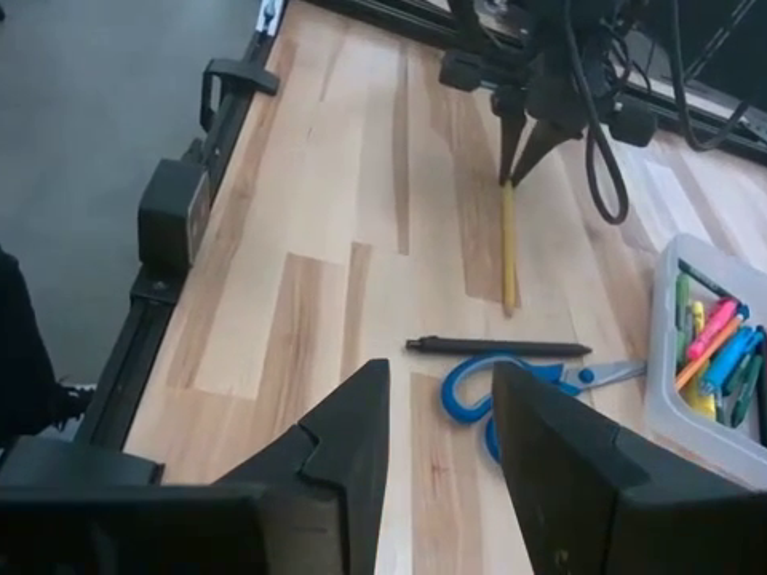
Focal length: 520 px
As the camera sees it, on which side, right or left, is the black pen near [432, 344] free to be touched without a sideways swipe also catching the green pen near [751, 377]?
left
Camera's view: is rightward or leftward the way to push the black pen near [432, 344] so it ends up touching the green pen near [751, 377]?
rightward
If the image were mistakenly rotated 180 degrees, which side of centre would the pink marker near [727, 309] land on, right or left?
left
